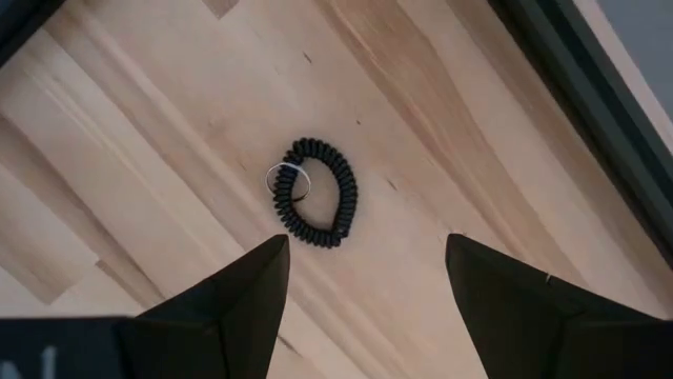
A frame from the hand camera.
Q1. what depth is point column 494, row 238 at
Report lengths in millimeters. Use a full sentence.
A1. The camera sees point column 494, row 238 at a depth of 192 millimeters.

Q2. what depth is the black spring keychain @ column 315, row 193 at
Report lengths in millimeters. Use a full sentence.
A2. The camera sees the black spring keychain @ column 315, row 193 at a depth of 186 millimeters.

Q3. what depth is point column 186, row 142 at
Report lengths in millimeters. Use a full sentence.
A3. The camera sees point column 186, row 142 at a depth of 180 millimeters.

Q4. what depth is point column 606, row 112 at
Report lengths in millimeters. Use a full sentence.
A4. The camera sees point column 606, row 112 at a depth of 160 millimeters.

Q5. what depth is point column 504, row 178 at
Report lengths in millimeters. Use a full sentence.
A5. The camera sees point column 504, row 178 at a depth of 185 millimeters.

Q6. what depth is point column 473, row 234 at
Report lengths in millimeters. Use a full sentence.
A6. The camera sees point column 473, row 234 at a depth of 192 millimeters.

